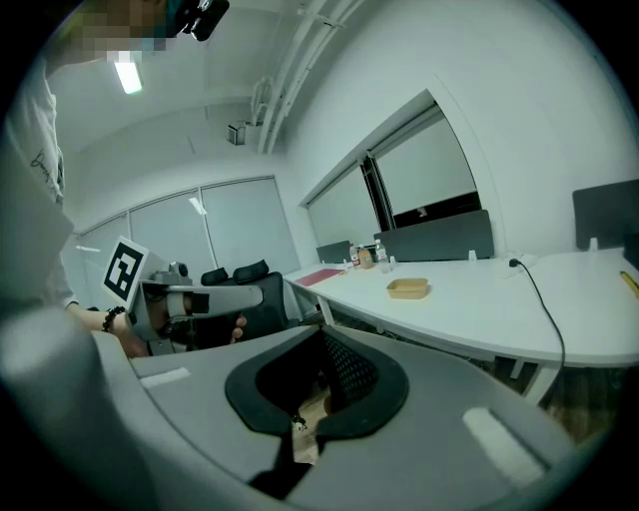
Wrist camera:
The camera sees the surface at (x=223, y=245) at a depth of 1.90 m.
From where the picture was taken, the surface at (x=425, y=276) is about 0.66 m away.
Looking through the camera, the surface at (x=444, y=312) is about 0.38 m away.
